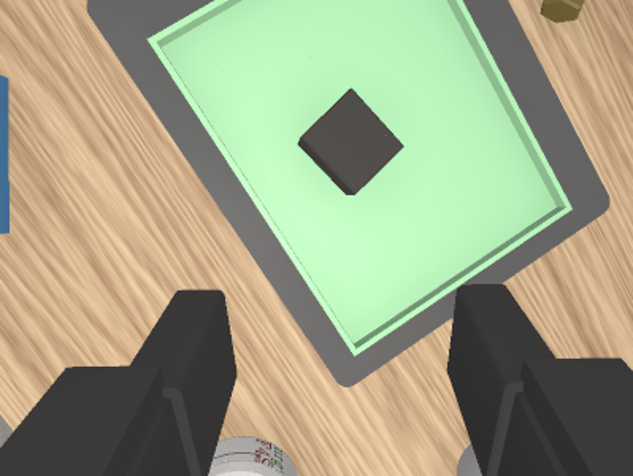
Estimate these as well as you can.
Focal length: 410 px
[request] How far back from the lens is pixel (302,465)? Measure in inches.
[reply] Close to 11.9 inches.
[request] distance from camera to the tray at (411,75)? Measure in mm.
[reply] 279 millimeters or so.
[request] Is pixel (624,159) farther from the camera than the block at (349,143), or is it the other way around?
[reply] Pixel (624,159) is farther.
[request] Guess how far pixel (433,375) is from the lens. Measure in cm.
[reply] It's roughly 30.5 centimeters from the lens.
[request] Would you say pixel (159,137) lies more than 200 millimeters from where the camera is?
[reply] yep
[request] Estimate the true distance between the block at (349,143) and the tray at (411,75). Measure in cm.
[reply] Looks like 8.1 centimeters.
